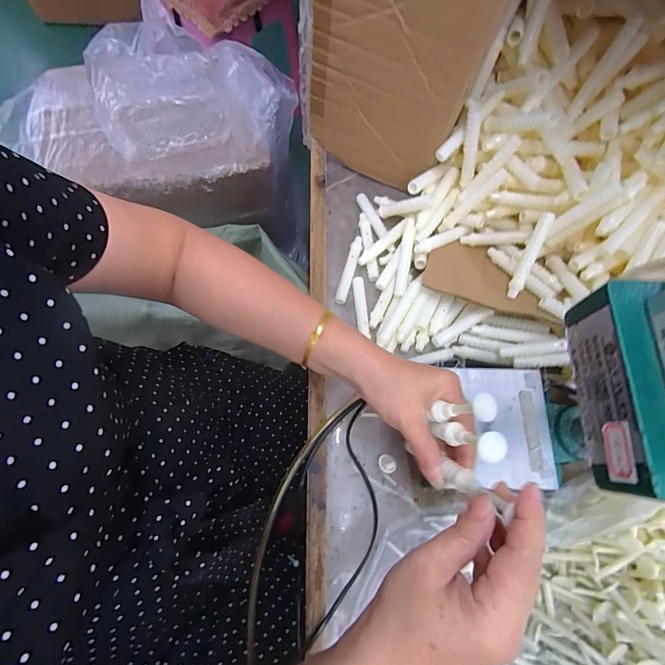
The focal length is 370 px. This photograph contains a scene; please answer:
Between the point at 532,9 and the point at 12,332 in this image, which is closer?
the point at 12,332

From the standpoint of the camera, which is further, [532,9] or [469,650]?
[532,9]

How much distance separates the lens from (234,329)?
350 millimetres

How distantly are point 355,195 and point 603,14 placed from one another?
0.301m

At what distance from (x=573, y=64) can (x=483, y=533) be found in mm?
452

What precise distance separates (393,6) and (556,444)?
17.43 inches

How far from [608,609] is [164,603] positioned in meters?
0.388

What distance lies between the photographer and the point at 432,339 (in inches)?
16.82

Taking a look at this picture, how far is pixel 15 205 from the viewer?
201mm

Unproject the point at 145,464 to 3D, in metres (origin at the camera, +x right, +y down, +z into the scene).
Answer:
(-0.149, 0.106, 0.288)

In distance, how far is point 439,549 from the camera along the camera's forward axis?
0.207 m

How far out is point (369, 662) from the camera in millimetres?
190

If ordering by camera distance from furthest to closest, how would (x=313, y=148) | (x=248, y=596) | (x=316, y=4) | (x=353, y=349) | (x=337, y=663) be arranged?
(x=313, y=148)
(x=248, y=596)
(x=316, y=4)
(x=353, y=349)
(x=337, y=663)

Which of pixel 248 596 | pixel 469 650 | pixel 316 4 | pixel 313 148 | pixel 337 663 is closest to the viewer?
pixel 469 650

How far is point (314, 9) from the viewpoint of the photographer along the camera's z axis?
362 millimetres

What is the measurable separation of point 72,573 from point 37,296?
137 millimetres

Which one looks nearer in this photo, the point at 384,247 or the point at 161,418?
the point at 161,418

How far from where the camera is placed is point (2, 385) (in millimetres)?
176

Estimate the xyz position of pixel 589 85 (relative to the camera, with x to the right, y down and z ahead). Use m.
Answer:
(0.264, -0.252, 0.393)

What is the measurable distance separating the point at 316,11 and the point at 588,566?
58.1 centimetres

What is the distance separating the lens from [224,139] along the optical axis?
0.795m

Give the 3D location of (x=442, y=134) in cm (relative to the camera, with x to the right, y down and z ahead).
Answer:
(12.3, -21.7, 42.1)

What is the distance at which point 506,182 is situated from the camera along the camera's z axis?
0.428m
